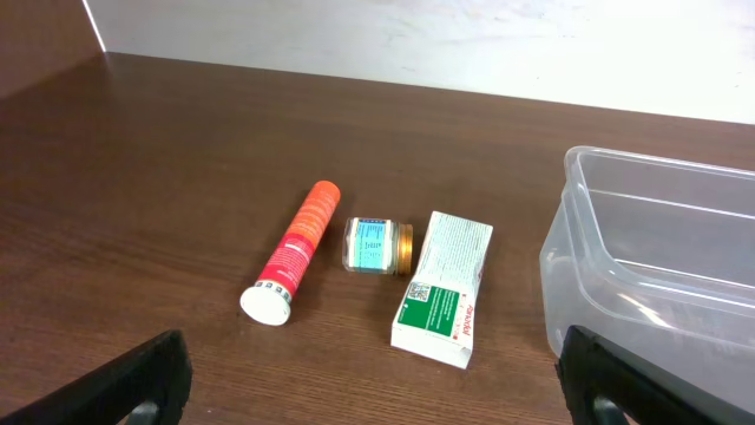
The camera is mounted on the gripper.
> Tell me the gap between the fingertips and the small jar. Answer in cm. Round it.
approximately 19 cm
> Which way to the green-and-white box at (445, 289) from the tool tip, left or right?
right
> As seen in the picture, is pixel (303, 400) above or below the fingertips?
below
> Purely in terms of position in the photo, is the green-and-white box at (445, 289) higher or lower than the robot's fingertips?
higher
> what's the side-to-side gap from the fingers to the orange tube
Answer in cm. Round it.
6 cm left
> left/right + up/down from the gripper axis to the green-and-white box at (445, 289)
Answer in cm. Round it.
5 cm right, then 9 cm down
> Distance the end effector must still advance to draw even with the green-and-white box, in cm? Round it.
approximately 14 cm
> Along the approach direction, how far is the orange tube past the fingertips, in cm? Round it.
approximately 17 cm
